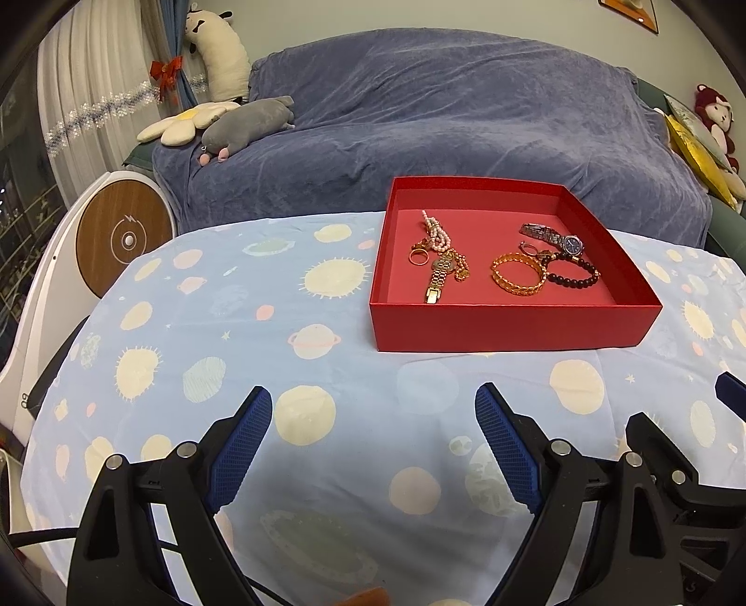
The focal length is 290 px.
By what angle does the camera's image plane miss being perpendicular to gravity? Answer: 47°
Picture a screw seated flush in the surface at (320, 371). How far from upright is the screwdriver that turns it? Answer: 0°
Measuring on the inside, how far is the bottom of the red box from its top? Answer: 4.7 cm
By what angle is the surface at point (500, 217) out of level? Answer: 4°
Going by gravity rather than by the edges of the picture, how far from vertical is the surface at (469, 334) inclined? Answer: 0°
